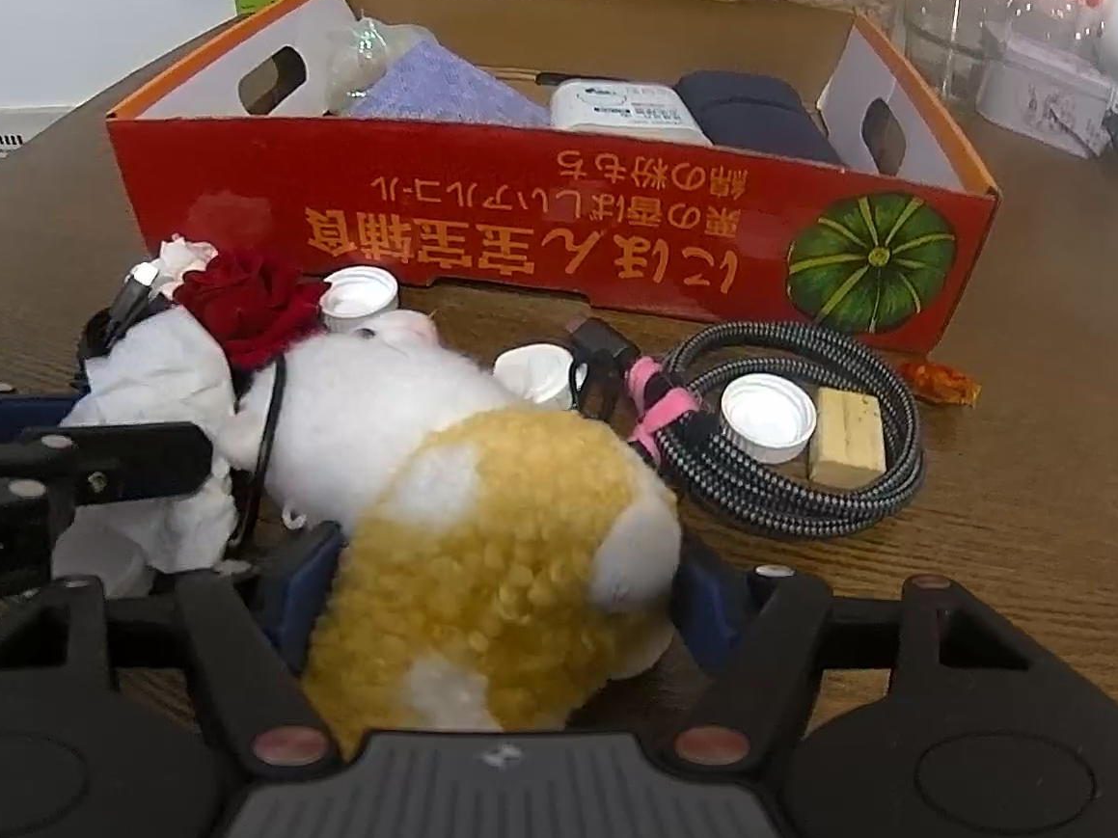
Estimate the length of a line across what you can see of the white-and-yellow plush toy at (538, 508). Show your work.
True span ≈ 5.5 cm
Edges: (346, 545), (663, 485)
Span in pixels = √((663 - 346)² + (545 - 485)²) = 323 px
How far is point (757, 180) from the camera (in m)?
0.206
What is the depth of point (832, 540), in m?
0.184
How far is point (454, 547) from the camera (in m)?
0.112
